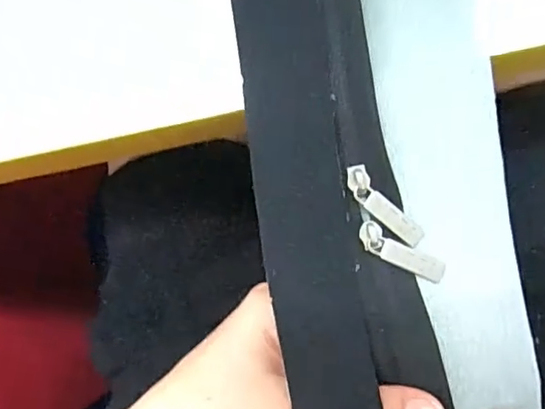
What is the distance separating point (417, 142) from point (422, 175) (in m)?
0.015

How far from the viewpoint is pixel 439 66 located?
23.7 cm

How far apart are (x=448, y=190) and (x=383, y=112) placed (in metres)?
0.046

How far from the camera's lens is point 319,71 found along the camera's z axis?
0.242m

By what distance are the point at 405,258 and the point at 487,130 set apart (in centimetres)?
6.7

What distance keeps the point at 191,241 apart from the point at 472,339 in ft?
0.817

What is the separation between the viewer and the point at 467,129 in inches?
9.53

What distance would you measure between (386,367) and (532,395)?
0.228 ft

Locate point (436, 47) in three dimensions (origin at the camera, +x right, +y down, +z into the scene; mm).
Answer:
(70, -67, 237)

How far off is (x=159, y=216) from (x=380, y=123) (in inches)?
9.70

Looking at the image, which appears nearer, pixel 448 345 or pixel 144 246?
pixel 448 345

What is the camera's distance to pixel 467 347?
24.5 centimetres

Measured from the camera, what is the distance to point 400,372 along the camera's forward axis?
239mm

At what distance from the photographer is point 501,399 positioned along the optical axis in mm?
242

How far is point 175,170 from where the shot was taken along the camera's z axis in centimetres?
43.6

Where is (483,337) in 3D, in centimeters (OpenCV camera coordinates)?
(9.4, 5.9, 24.7)

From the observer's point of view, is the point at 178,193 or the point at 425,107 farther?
the point at 178,193

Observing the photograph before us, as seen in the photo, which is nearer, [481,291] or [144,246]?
[481,291]

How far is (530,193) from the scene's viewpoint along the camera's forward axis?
0.468 metres

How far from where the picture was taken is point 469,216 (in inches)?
9.78

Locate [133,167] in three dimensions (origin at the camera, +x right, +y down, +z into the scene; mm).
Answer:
(-108, -28, 437)
